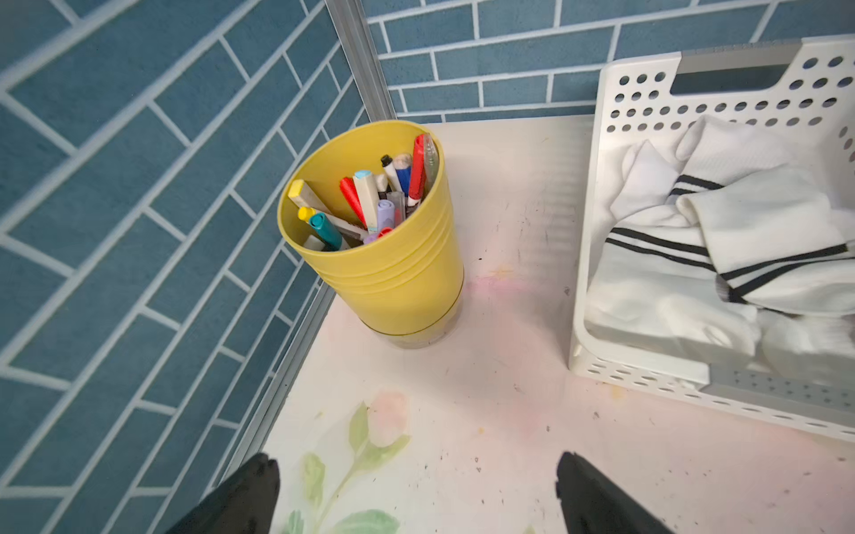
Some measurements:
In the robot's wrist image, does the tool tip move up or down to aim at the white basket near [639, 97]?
up
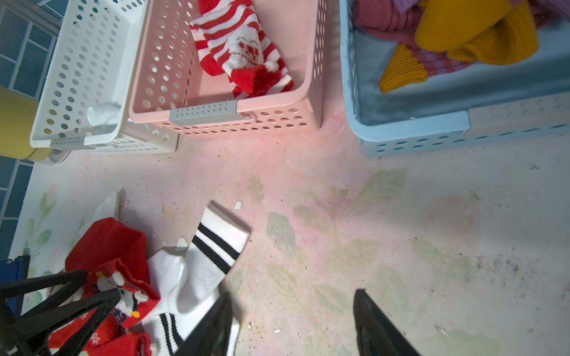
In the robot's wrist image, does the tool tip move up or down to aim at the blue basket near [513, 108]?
up
